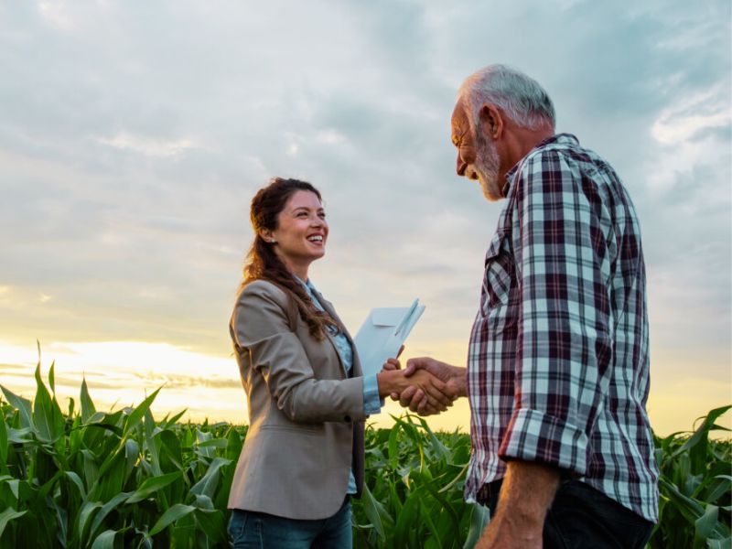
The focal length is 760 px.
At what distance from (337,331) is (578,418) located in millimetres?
1394

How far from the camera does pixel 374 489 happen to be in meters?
3.45

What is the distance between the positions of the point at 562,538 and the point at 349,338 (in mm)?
1406

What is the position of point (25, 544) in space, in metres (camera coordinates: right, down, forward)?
(-1.25, 0.99, 2.78)

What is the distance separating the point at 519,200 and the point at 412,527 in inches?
72.9

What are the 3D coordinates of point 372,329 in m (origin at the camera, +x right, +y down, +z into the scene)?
(0.03, 0.21, 2.90)

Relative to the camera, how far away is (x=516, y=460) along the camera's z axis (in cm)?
141

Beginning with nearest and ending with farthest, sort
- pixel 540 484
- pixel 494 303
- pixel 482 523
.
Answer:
1. pixel 540 484
2. pixel 494 303
3. pixel 482 523

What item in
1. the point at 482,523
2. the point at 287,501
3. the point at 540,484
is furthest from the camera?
the point at 482,523

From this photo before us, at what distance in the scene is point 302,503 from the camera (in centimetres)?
230

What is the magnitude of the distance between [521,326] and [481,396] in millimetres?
228

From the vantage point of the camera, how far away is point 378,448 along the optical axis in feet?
14.2

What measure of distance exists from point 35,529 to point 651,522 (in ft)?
7.26

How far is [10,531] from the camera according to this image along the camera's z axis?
276 centimetres

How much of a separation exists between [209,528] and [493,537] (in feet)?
4.98

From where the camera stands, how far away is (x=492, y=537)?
1399mm

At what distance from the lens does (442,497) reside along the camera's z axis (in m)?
2.78

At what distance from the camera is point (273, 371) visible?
7.70 feet

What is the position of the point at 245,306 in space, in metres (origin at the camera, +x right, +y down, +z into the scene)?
(-0.39, 0.11, 2.48)

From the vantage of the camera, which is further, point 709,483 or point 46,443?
point 709,483

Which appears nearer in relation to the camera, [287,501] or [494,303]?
[494,303]

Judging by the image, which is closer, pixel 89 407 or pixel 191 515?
pixel 191 515

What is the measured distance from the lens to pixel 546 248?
1482mm
